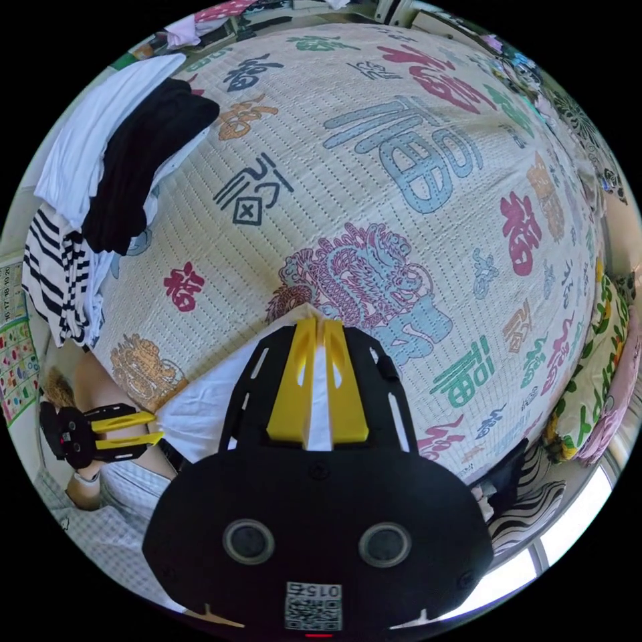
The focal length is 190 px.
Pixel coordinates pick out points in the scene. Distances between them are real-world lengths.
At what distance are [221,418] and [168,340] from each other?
0.12 meters

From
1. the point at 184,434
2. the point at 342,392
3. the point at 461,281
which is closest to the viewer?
the point at 342,392

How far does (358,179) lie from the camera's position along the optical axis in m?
0.14

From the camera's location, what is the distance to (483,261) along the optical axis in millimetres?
158

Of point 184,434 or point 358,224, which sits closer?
point 358,224

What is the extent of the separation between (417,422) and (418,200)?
25.9cm

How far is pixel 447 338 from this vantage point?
181 mm

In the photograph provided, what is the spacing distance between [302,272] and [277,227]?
4.5cm

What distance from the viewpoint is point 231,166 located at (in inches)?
4.95

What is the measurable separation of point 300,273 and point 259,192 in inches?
3.26

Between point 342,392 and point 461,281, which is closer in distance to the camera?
point 342,392

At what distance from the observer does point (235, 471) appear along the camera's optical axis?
1.66 inches

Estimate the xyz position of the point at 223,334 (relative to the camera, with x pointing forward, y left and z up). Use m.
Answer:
(0.172, 0.096, -0.009)

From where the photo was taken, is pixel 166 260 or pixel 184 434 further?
pixel 184 434

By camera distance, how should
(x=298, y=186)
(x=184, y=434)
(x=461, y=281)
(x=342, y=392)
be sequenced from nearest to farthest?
(x=342, y=392) → (x=298, y=186) → (x=461, y=281) → (x=184, y=434)

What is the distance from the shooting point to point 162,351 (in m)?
0.18

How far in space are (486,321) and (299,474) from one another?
25.5 cm

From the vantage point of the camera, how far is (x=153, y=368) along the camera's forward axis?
182 mm

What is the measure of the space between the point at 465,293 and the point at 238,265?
0.23 meters

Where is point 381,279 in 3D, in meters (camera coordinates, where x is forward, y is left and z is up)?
(0.162, -0.056, 0.041)

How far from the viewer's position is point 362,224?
147 millimetres

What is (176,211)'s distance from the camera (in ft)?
0.44

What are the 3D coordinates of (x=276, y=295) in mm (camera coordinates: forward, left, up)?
(163, 38, 26)
